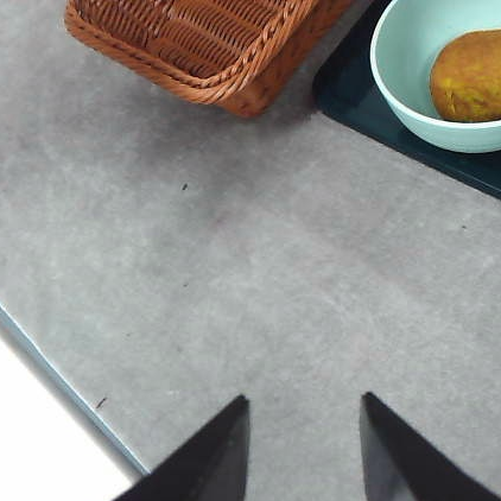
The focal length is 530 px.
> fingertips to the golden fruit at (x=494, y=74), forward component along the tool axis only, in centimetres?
20.1 cm
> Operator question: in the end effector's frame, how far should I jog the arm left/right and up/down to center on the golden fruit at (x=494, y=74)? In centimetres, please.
Right by 10.1 cm, up by 7.2 cm
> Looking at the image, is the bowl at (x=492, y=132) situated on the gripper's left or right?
Right
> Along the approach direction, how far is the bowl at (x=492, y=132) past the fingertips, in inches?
6.9 in
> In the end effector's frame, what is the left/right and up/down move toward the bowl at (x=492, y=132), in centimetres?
Right by 9.5 cm, up by 4.5 cm
